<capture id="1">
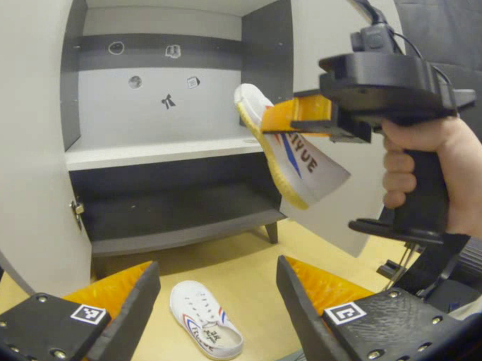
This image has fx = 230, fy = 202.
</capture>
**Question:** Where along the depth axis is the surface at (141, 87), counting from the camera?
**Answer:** ~496 mm

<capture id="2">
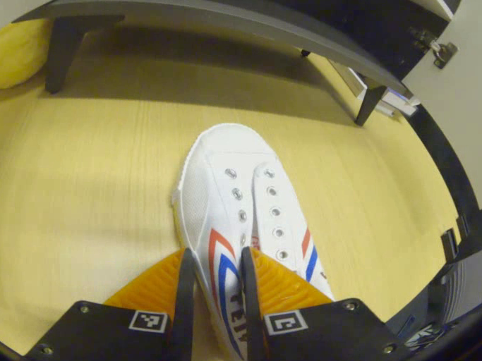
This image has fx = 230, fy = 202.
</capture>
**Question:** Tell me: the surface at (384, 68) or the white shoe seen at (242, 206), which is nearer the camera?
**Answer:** the white shoe seen at (242, 206)

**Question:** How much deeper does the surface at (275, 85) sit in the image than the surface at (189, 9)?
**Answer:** ~182 mm

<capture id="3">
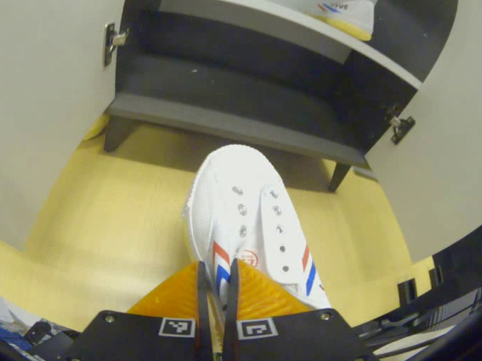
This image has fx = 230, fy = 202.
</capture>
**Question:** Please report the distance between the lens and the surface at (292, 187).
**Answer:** ~347 mm

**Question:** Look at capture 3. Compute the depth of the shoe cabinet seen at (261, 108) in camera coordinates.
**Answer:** ~270 mm

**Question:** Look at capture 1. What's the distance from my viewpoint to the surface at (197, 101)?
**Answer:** ~587 mm

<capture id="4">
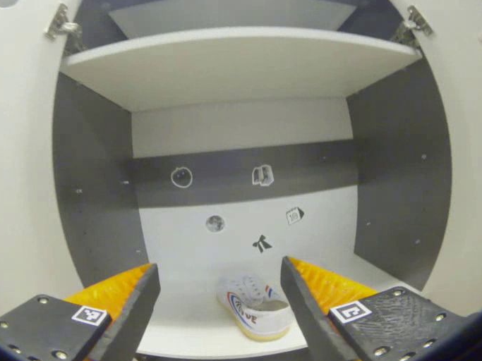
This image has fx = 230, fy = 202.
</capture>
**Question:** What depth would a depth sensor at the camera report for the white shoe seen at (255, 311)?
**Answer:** ~277 mm

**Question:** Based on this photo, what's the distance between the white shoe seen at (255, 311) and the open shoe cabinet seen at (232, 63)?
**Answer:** ~399 mm

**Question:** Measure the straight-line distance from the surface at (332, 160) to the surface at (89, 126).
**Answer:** ~470 mm

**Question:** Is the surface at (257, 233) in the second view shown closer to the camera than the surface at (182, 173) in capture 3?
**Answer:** yes

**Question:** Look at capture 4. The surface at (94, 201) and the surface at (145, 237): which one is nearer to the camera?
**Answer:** the surface at (94, 201)

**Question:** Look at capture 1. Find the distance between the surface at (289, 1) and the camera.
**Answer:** ~368 mm

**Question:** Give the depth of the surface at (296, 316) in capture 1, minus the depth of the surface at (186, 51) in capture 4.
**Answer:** -118 mm

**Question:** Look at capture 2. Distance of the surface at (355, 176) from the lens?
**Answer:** ~265 mm

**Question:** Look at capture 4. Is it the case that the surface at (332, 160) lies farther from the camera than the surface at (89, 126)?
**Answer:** yes

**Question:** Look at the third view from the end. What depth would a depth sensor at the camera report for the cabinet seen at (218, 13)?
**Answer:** ~123 mm

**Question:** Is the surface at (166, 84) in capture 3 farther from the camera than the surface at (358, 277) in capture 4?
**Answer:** no

